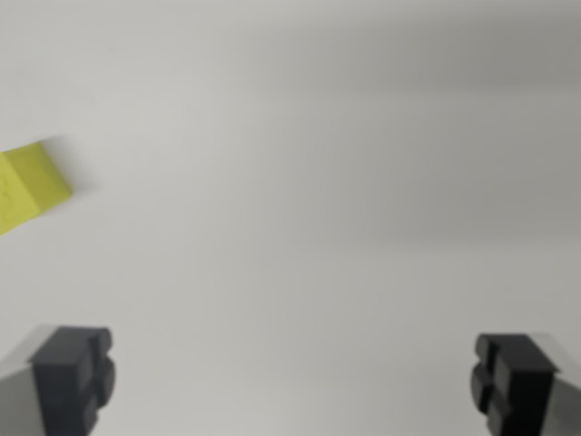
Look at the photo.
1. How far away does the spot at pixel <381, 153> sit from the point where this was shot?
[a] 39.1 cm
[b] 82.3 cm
a
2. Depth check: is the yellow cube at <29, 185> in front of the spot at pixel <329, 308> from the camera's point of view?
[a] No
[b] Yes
b
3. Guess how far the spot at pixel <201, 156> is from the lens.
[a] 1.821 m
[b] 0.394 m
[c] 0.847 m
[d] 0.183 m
b
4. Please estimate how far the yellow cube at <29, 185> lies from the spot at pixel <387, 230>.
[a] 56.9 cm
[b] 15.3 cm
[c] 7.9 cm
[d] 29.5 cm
d
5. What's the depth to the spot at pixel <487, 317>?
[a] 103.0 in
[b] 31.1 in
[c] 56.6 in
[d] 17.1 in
d
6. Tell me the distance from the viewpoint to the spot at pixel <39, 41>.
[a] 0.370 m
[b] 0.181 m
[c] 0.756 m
a
